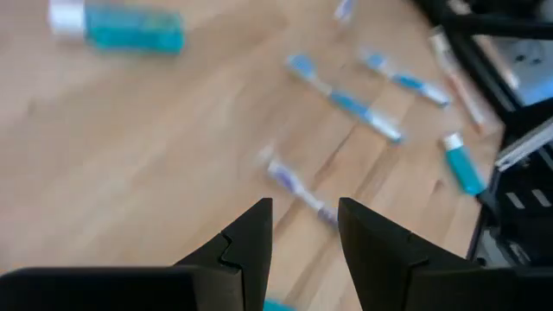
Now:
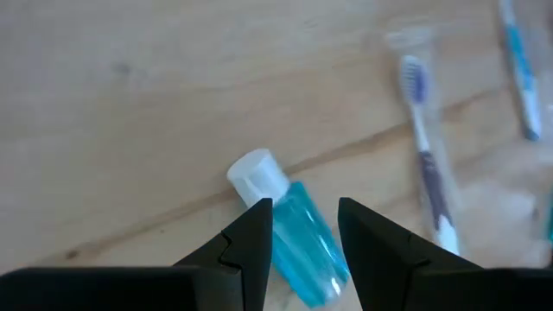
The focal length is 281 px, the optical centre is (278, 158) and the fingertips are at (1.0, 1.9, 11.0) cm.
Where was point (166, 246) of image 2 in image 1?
out of view
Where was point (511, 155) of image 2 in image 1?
[392, 161]
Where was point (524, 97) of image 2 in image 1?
[373, 124]
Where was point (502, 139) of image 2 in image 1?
[377, 157]
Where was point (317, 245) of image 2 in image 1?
out of view
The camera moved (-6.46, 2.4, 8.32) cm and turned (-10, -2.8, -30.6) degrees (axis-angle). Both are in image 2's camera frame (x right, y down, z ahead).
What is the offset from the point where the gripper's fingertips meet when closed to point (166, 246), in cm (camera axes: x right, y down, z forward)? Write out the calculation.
Same point in image 1: out of view, so can't triangulate
Depth ~ 12.5 cm
Right of the camera = (x - centre x) * depth / focal length = (166 - 278) * 12.5 / 281 = -5.0 cm
Down from the camera = (y - centre y) * depth / focal length = (246 - 158) * 12.5 / 281 = 3.9 cm
From the fingertips = (right, down, depth) - fingertips = (-5.0, 3.9, 12.5) - (1.0, 1.9, 11.0) = (-6.0, 2.0, 1.5) cm
Would the fingertips close on that exact spot? no
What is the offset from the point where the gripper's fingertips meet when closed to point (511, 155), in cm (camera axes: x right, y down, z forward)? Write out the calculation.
Same point in image 1: (392, 161)
Lens distortion: small
Corrected for the turn = (392, 161) rotated by (10, 2.8, 30.6) degrees = (402, 176)
Disparity in x = 402 - 511 = -109 px
Pixels from centre = 402 - 278 = 124 px
Depth = (focal length * move right - pixels from centre * move ahead) / disparity = (281 * (-6.46) - 124 * 8.32) / (-109) = (-1815.26 - 1031.68) / (-109) = -2846.94 / (-109) = 26.1 cm
Right of the camera ~ 22.0 cm
Down from the camera ~ -0.2 cm
From the fingertips = (right, down, depth) - fingertips = (22.0, -0.2, 26.1) - (1.0, 1.9, 11.0) = (21.0, -2.1, 15.1) cm
Would the fingertips close on that exact spot? no
